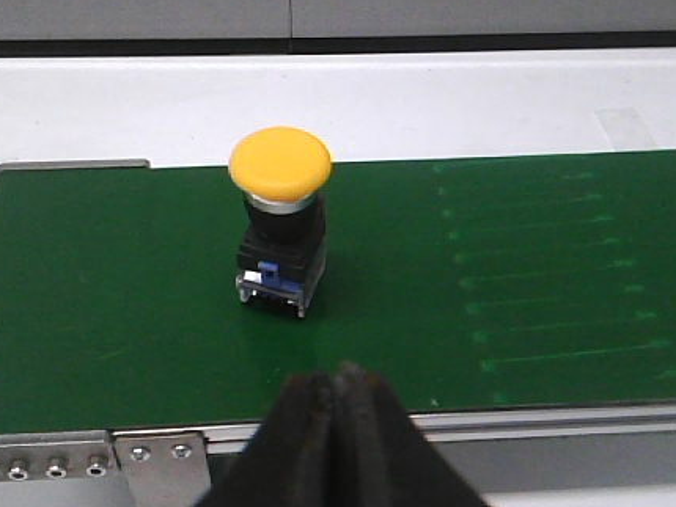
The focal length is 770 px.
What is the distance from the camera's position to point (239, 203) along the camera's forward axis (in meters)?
0.378

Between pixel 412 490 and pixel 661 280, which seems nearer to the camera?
pixel 412 490

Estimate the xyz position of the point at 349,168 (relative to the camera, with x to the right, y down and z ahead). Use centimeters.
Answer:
(0.6, -4.4, 39.6)

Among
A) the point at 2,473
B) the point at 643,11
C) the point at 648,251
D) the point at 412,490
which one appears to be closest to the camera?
the point at 412,490

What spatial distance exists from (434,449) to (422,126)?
0.459 m

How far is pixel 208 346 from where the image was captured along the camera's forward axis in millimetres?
319

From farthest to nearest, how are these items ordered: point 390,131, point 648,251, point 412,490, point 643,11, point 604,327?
1. point 643,11
2. point 390,131
3. point 648,251
4. point 604,327
5. point 412,490

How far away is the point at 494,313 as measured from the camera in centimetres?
33.5

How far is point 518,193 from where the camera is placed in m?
0.387

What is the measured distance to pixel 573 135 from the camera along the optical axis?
52.7cm

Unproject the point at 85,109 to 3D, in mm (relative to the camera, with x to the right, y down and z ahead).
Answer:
(-173, -99, 529)

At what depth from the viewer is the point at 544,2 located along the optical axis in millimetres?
565

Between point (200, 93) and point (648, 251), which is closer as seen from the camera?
point (648, 251)

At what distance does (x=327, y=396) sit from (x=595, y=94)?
1.678 feet

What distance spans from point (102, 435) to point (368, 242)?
14.5cm

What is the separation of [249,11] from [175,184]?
22.3 centimetres

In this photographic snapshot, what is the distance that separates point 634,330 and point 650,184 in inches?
3.89

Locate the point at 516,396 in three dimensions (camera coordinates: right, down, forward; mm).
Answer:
(70, 56, 306)

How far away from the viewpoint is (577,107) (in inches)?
21.59

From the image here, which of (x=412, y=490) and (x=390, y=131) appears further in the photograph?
(x=390, y=131)

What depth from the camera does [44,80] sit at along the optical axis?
549 millimetres

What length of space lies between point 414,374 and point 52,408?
141mm

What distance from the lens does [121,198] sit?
1.237 feet
